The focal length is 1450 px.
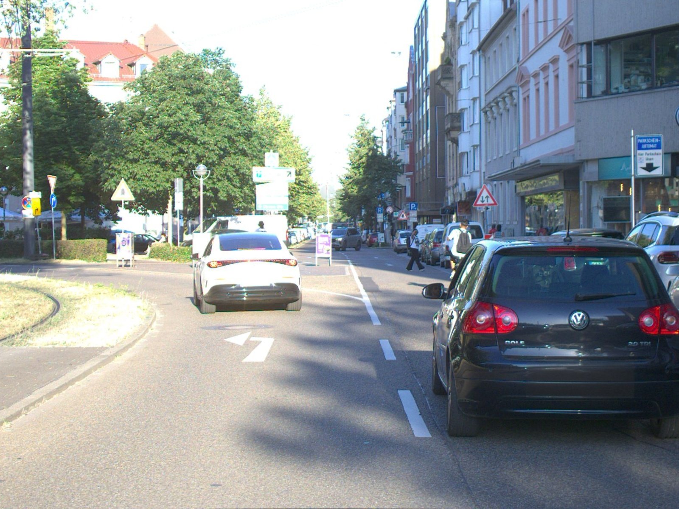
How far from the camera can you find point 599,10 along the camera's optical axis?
160 feet

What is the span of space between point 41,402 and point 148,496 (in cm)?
455

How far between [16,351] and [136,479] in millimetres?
9023

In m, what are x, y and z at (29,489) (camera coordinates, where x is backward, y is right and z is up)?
(-8.55, -1.83, -1.38)

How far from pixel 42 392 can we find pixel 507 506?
6218mm

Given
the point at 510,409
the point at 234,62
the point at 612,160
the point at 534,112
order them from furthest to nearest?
the point at 234,62
the point at 534,112
the point at 612,160
the point at 510,409

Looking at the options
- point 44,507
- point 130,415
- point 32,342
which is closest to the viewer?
point 44,507

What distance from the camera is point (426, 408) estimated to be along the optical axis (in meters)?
12.3

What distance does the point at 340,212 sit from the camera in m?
56.4

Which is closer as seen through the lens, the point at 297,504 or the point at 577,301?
the point at 297,504

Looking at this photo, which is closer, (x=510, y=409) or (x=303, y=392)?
(x=510, y=409)

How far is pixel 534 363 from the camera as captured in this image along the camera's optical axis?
9.63 m

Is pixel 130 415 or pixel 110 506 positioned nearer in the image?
pixel 110 506

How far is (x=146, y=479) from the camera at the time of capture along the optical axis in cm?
898

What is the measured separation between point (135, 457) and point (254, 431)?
1582mm

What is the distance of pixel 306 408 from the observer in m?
12.4

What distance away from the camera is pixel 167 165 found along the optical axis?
221ft

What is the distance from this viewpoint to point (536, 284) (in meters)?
9.73

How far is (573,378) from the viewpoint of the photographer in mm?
9446

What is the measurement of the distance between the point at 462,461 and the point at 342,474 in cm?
102

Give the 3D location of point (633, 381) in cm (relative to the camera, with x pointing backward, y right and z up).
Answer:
(-953, 192, -82)

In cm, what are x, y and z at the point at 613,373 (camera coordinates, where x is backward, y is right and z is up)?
(-958, 180, -78)

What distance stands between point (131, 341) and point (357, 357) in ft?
11.7
